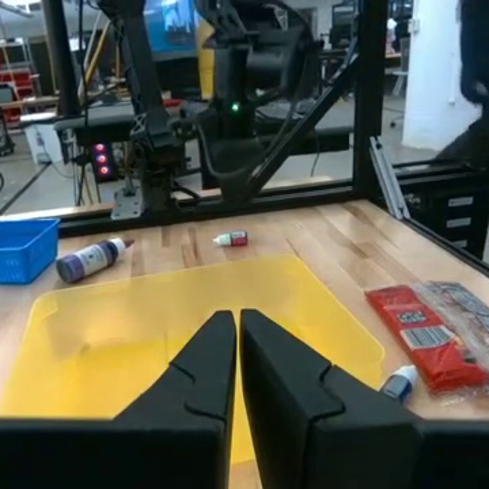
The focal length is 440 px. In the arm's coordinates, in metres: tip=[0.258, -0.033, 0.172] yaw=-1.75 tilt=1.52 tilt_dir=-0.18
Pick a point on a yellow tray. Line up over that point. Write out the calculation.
Yellow tray: at (167, 319)
Going straight down, the gripper lands: below the picture
Error right in the picture ≈ -0.064 m
Error up in the picture ≈ 0.313 m
Picture right, in the arm's axes = (cos(yaw), sin(yaw)) = (cos(-1.75), sin(-1.75)) = (-0.178, -0.984)
Picture up, in the arm's axes = (-sin(yaw), cos(yaw)) = (0.984, -0.178)
Move = error right × picture right + error up × picture up = -0.064 × (-0.178, -0.984) + 0.313 × (0.984, -0.178) = (0.319, 0.007) m
Goal = tip + move = (0.258, -0.033) + (0.319, 0.007) = (0.577, -0.026) m
Length of the move = √(0.319² + 0.007²) = 0.319 m
Lined up before moving (within 0.02 m)? 0.319 ≥ 0.02, so no
